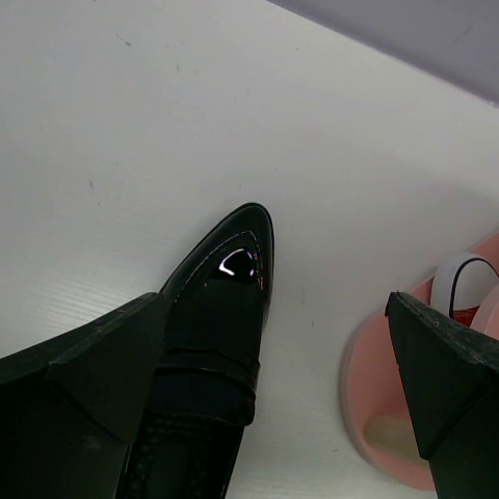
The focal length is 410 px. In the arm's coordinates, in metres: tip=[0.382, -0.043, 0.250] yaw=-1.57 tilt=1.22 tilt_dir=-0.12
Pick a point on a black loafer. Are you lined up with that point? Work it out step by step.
Black loafer: at (217, 344)
Spot straight below the gripper: (216, 342)
Offset right in the image ≈ 0.001 m
Offset up in the image ≈ -0.001 m
Image right, in the arm's axes = (cos(yaw), sin(yaw)) = (cos(-1.57), sin(-1.57)) = (0.001, -1.000)
Image up, in the arm's axes = (-sin(yaw), cos(yaw)) = (1.000, 0.001)
Move = offset right × image right + offset up × image up = 0.001 × (0.001, -1.000) + (-0.001) × (1.000, 0.001) = (-0.001, -0.001) m
New position = tip + move = (0.382, -0.043) + (-0.001, -0.001) = (0.381, -0.044) m
Distance to move = √((-0.001)² + (-0.001)²) = 0.001 m
Lined up (within 0.02 m)? 0.001 < 0.02, so yes
